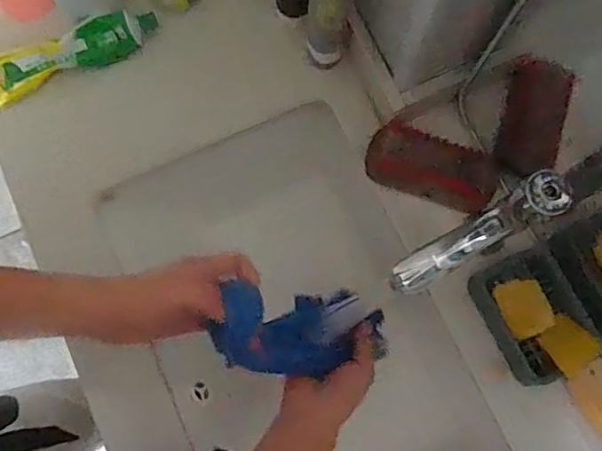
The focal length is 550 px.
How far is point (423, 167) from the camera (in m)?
0.541
